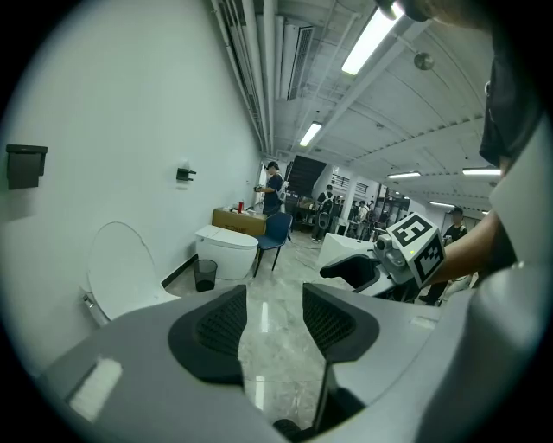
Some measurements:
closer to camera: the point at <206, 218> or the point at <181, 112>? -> Closer: the point at <181, 112>
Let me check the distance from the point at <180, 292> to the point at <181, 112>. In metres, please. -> I get 1.56 metres.
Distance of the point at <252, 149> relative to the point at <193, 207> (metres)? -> About 2.68 metres apart.
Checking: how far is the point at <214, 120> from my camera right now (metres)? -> About 1.22 metres from the camera.
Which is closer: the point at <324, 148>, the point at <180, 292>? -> Going with the point at <180, 292>.
